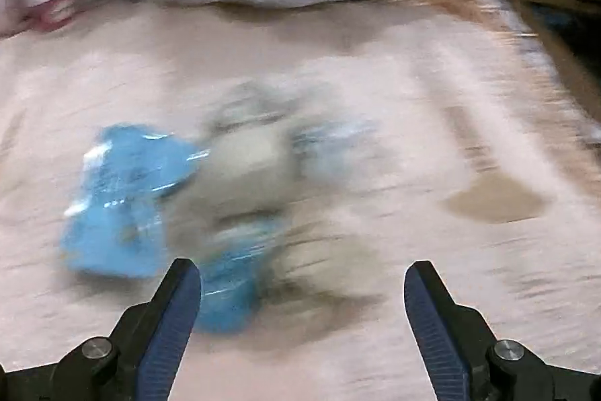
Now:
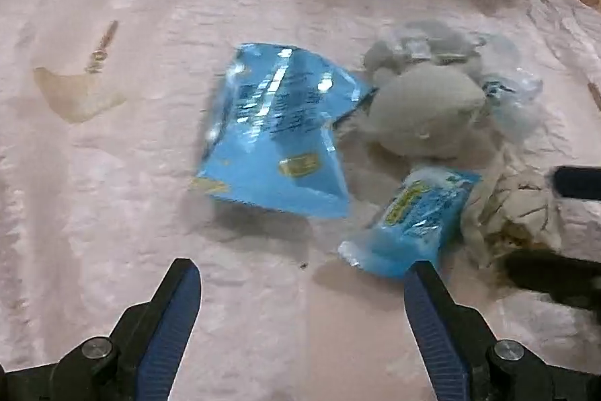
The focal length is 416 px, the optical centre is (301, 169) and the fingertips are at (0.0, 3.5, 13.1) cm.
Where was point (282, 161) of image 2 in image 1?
[121, 230]
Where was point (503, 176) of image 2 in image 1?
[294, 231]
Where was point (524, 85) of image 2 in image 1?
[341, 132]
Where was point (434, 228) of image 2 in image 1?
[237, 286]
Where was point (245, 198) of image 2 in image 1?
[92, 263]
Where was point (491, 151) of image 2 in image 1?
[309, 202]
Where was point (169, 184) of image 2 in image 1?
[50, 253]
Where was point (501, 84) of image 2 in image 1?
[313, 136]
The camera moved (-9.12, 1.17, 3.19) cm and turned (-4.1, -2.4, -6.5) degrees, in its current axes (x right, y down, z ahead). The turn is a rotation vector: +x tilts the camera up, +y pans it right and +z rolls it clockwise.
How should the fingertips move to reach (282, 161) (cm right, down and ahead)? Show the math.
Same point in image 1: (121, 230)
Lens distortion: too large to triangulate
Estimated depth ~ 20.1 cm
Right of the camera = (x - centre x) * depth / focal length = (282 - 301) * 20.1 / 416 = -0.9 cm
Down from the camera = (y - centre y) * depth / focal length = (161 - 169) * 20.1 / 416 = -0.4 cm
Offset = (right, down, depth) - fingertips = (-0.9, -0.4, 20.1) - (0.0, 3.5, 13.1) = (-0.9, -3.9, 7.0) cm
Is that point where the fingertips would close? no
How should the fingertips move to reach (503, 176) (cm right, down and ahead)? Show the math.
Same point in image 1: (294, 231)
Lens distortion: too large to triangulate
Estimated depth ~ 17.9 cm
Right of the camera ~ 9.5 cm
Down from the camera ~ 0.3 cm
Offset = (right, down, depth) - fingertips = (9.5, 0.3, 17.9) - (0.0, 3.5, 13.1) = (9.5, -3.2, 4.8) cm
Is that point where the fingertips would close? no
